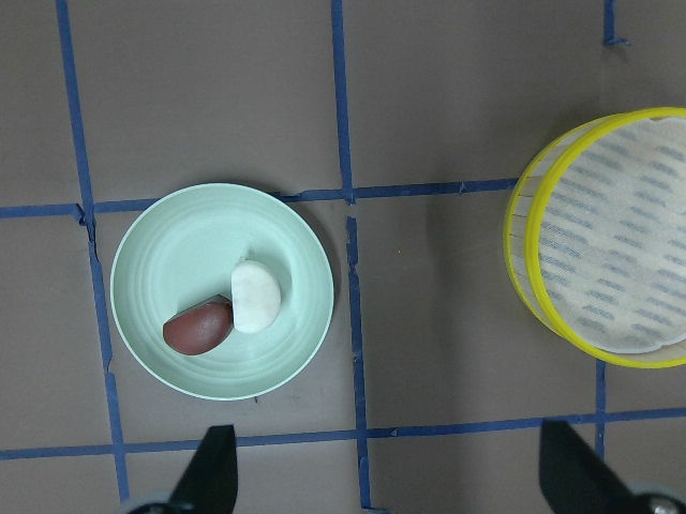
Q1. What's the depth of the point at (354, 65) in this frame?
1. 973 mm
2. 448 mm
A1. 2

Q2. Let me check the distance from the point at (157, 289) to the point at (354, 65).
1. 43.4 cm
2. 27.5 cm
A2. 2

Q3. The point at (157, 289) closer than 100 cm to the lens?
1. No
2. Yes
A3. 2

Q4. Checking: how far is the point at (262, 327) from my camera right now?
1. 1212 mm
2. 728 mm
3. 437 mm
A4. 3

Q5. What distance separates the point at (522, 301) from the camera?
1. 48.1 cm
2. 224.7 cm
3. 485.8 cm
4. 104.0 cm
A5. 1

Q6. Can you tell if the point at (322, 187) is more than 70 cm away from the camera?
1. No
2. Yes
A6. 1

